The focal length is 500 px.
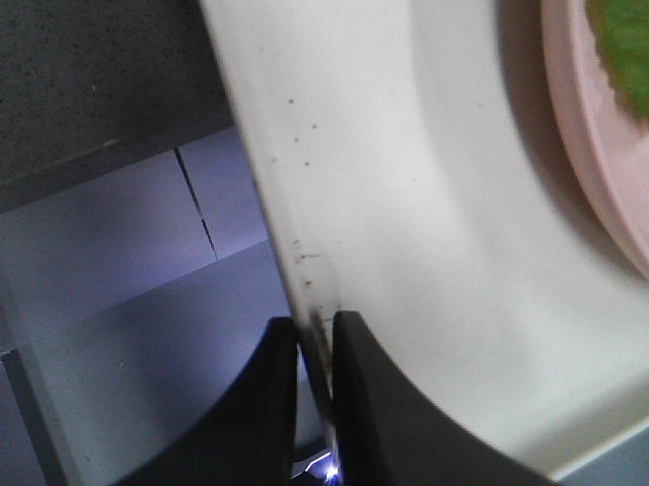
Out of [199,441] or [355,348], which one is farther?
[355,348]

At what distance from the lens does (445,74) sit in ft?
0.460

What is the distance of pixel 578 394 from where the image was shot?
157mm

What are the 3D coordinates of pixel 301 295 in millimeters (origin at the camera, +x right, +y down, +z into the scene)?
(-3, 20, 131)

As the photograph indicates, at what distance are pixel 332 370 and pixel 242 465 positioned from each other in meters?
0.042

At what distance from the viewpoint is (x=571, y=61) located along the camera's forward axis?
0.450ft

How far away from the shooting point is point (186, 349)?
1.006 metres

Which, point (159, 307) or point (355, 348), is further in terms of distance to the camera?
point (159, 307)

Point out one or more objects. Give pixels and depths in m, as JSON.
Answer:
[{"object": "cream-white tray", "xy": [436, 263], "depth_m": 0.141}, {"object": "pink plate", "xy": [598, 192], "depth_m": 0.145}]

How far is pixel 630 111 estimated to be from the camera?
150 mm

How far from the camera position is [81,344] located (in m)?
0.977

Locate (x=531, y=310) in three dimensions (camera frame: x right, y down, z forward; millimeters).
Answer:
(65, 27, 151)

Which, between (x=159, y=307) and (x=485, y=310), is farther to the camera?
(x=159, y=307)

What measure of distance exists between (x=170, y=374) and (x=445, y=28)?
3.229ft

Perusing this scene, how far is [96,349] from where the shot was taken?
38.89 inches

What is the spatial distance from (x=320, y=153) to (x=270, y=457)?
8.3 centimetres

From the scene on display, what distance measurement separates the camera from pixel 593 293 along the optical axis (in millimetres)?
157

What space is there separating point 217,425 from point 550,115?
0.131 m
